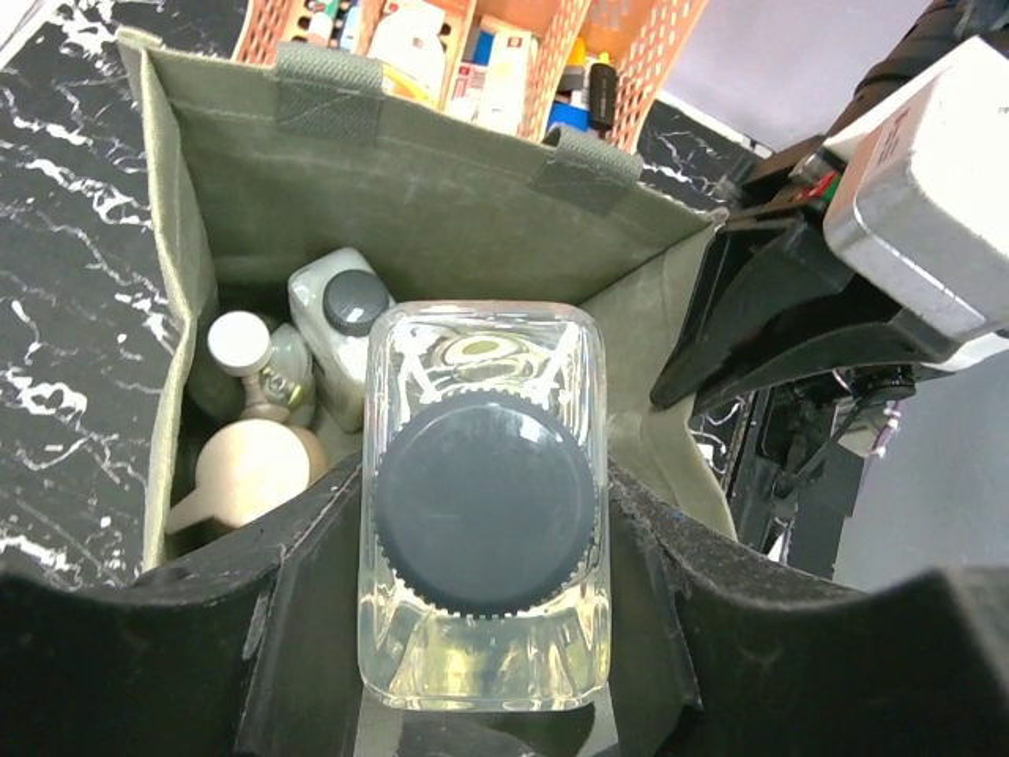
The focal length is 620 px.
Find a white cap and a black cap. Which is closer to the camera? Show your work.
White cap: at (240, 335), depth ≈ 32.3 cm
Black cap: at (484, 488), depth ≈ 9.4 cm
Comparison: 9.4 < 32.3
Closer to the camera: black cap
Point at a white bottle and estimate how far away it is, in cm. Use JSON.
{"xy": [338, 295], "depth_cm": 33.1}
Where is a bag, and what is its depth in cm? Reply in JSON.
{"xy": [289, 164], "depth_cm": 27.1}
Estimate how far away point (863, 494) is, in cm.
60.0
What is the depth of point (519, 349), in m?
0.116
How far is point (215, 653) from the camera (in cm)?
6.4
